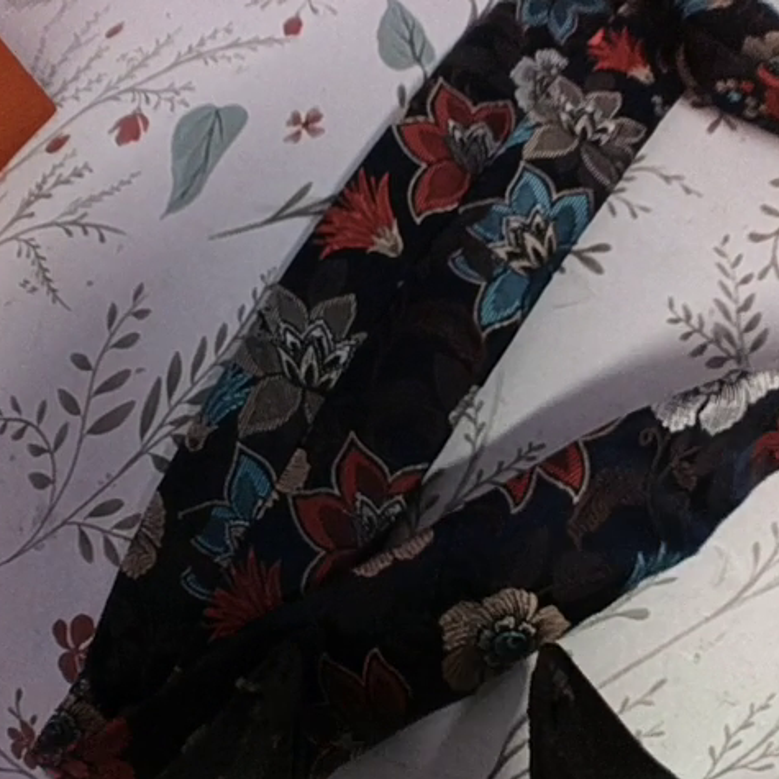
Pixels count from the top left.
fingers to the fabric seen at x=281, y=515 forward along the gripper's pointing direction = 2 centimeters.
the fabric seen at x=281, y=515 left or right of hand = Left.
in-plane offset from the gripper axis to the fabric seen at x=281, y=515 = Left: 3 centimeters, then up: 2 centimeters.
